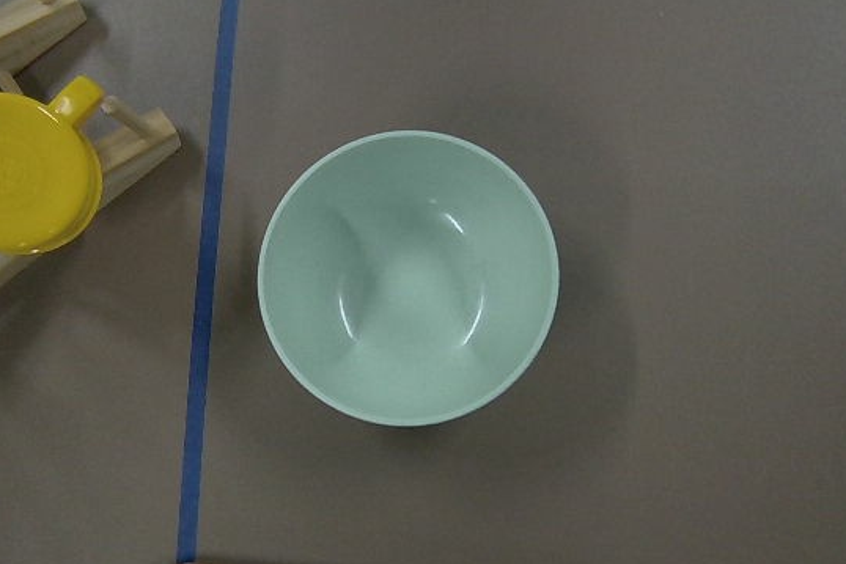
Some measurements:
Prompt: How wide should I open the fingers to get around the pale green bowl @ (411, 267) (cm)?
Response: 13.2 centimeters

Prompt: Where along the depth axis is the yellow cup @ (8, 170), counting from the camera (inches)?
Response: 12.0 inches

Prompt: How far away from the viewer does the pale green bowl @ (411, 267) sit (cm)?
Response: 37.4 centimeters

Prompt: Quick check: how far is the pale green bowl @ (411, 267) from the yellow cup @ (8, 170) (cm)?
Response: 18.8 centimeters

